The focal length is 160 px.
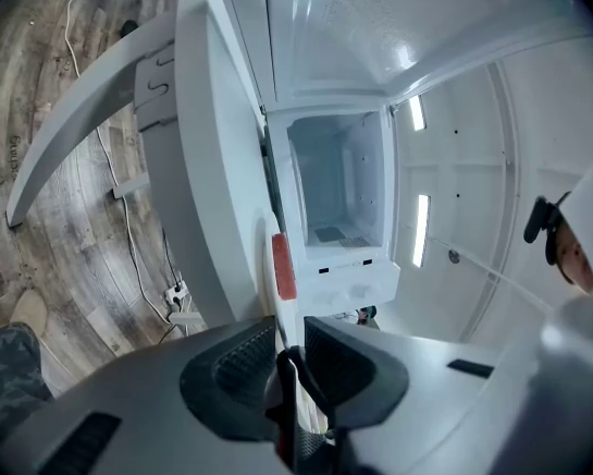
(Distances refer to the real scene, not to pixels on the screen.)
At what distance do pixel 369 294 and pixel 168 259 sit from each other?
1.00 m

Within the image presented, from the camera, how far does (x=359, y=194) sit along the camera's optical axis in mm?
452

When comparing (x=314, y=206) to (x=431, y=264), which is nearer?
(x=314, y=206)

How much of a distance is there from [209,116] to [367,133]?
0.35 m

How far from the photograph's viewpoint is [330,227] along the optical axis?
504mm

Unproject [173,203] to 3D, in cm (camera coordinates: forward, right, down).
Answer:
(9.7, -8.6, -2.4)

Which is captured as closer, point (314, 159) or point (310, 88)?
point (310, 88)

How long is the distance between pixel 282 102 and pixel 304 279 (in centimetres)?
32.5

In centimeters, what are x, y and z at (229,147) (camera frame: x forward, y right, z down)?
(8.3, -3.9, -5.2)

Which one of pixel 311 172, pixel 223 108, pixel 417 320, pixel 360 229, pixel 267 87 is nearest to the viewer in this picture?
pixel 223 108

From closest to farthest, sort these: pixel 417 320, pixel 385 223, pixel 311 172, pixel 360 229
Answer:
pixel 385 223, pixel 360 229, pixel 311 172, pixel 417 320

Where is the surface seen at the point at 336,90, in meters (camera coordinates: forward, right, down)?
(0.183, 0.058, -0.208)

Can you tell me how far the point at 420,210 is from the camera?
218.8 cm

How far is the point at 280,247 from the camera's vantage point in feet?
0.47

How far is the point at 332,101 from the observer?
0.21 metres

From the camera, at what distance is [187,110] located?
0.06 metres

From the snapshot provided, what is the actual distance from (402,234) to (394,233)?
3792 millimetres

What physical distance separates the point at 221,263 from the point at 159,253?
95.9cm

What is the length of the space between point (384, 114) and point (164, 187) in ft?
1.15

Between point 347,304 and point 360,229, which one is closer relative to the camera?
point 347,304

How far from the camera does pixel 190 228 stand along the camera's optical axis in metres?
0.10

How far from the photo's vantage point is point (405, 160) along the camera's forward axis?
316.3 cm

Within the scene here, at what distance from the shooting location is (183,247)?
0.353ft
